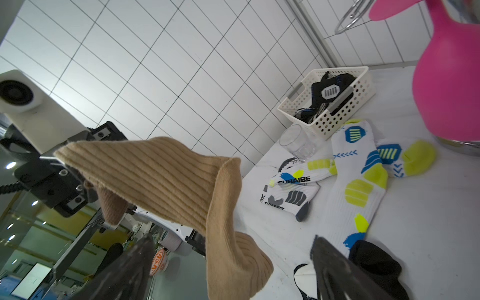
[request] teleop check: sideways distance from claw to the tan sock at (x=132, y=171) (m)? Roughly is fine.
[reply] It's 0.08 metres left.
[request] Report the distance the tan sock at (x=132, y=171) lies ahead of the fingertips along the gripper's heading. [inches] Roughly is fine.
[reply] 2 inches in the pointing direction.
